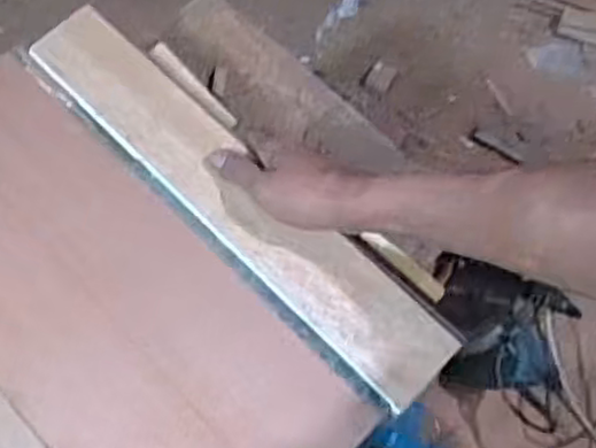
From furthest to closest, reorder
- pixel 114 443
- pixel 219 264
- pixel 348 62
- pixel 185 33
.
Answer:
pixel 348 62, pixel 185 33, pixel 219 264, pixel 114 443

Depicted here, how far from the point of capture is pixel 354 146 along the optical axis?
2.759 feet

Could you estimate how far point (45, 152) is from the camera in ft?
2.171

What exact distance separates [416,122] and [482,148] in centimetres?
15.9

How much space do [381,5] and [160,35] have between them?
3.770 feet

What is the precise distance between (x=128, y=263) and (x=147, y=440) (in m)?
0.137

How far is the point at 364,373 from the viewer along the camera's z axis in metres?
0.626

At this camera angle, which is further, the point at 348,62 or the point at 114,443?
the point at 348,62

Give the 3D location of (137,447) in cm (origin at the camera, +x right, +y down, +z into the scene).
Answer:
(-11.7, 16.1, 58.3)

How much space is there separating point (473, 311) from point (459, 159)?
0.514 m

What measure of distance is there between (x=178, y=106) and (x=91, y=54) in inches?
3.70

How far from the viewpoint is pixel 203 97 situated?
0.708 m

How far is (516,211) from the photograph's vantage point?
0.545m

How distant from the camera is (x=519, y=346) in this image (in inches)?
54.61

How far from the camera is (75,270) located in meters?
0.629

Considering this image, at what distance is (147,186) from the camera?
26.26 inches

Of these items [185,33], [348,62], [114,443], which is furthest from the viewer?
[348,62]

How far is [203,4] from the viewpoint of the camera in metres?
0.864

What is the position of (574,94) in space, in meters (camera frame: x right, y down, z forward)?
(0.631, -0.299, 1.903)

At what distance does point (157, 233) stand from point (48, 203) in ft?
0.309

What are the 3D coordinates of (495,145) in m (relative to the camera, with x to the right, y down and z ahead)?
(0.430, -0.175, 1.811)

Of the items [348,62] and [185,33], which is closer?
[185,33]

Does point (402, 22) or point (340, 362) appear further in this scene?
point (402, 22)
